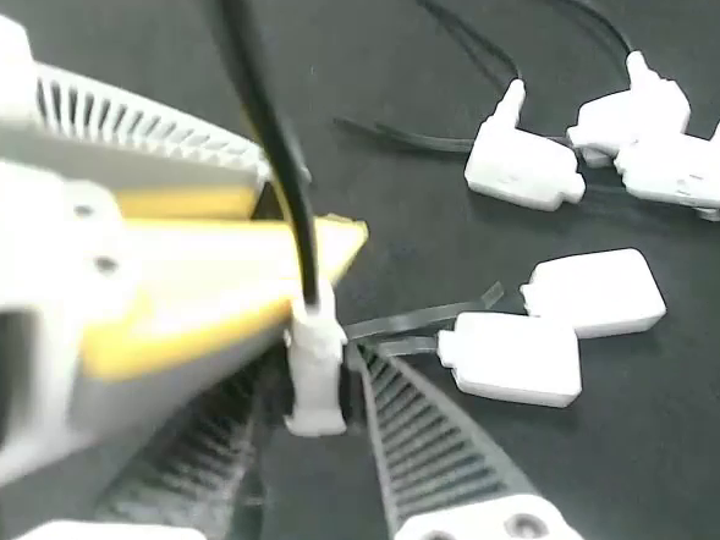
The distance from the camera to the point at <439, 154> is 313 millimetres.
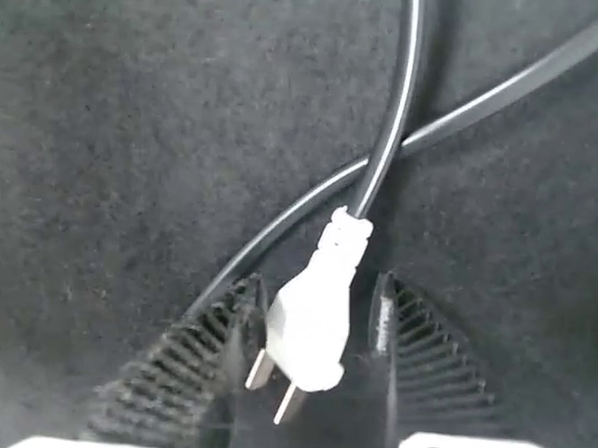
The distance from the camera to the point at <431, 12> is 105 millimetres.
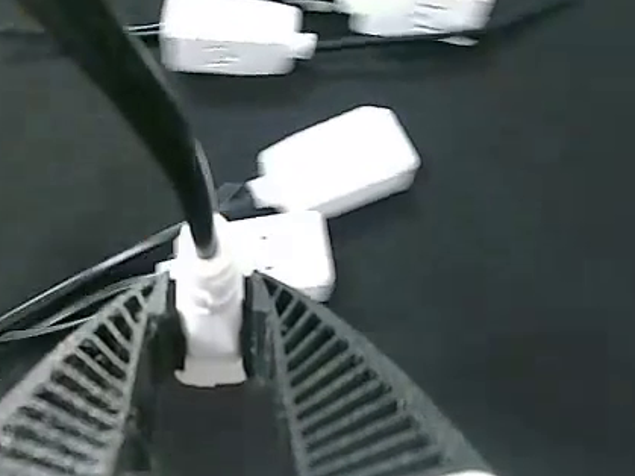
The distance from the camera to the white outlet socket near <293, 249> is 240 millimetres.
